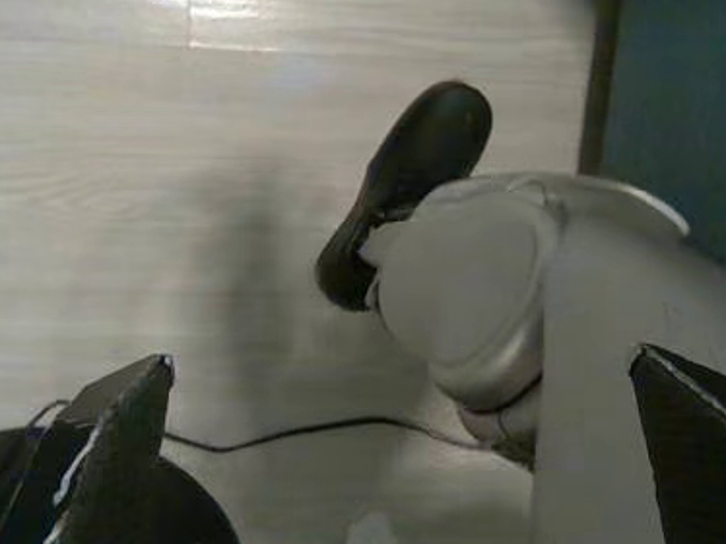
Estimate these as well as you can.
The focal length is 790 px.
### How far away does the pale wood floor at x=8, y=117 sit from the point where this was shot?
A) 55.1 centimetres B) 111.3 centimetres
A) 55.1 centimetres

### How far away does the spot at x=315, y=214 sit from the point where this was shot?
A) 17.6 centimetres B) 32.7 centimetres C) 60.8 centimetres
C) 60.8 centimetres

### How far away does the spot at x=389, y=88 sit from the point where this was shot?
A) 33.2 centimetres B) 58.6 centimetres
B) 58.6 centimetres

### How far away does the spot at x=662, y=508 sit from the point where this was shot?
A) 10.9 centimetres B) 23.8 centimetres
A) 10.9 centimetres

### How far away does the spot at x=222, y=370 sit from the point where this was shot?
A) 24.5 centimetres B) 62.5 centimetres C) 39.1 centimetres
B) 62.5 centimetres

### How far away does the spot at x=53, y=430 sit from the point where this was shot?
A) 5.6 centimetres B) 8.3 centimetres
B) 8.3 centimetres

